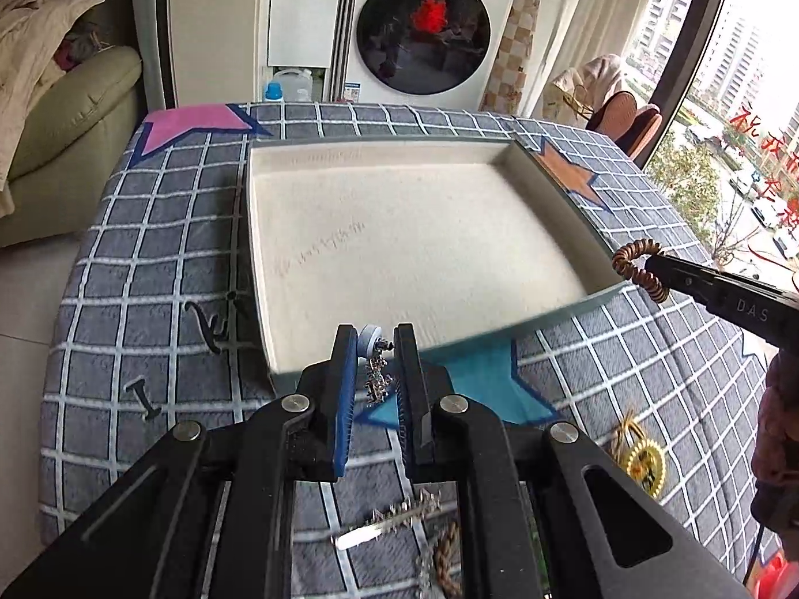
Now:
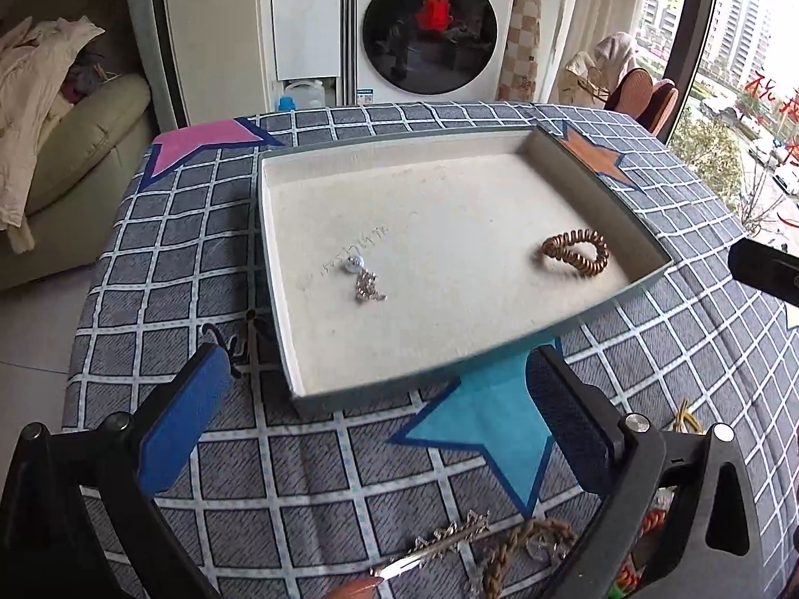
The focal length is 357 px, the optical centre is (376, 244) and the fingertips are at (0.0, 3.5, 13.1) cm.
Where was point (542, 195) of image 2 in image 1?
[512, 206]
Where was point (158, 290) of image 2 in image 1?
[143, 266]
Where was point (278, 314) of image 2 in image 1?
[259, 295]
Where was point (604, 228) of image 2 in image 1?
[568, 242]
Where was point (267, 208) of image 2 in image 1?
[253, 195]
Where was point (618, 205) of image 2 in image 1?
[584, 222]
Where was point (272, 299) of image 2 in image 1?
[255, 281]
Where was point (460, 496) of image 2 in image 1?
[415, 475]
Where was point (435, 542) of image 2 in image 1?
[390, 517]
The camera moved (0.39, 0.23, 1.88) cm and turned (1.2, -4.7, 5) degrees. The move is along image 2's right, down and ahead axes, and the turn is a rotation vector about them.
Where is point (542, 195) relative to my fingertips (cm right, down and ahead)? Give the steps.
Match in image 1: (512, 206)
Lens distortion: small
With the camera's turn undone = (512, 206) rotated by (-1.2, 4.7, -5) degrees = (543, 199)
Disparity in y = 199 - 195 = 4 px, too small to triangulate
Depth by eye ~ 31.2 cm
Right of the camera ~ 15.9 cm
Down from the camera ~ -4.6 cm
Offset = (right, down, depth) - fingertips = (15.9, -4.6, 31.2) - (0.0, 3.5, 13.1) = (15.9, -8.1, 18.1) cm
Between the fingers? no
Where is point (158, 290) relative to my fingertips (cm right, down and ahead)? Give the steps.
Match in image 1: (143, 266)
Lens distortion: too large to triangulate
Depth by eye ~ 22.7 cm
Right of the camera ~ -16.2 cm
Down from the camera ~ 3.5 cm
Offset = (right, down, depth) - fingertips = (-16.2, 3.5, 22.7) - (0.0, 3.5, 13.1) = (-16.2, 0.0, 9.6) cm
Between the fingers? no
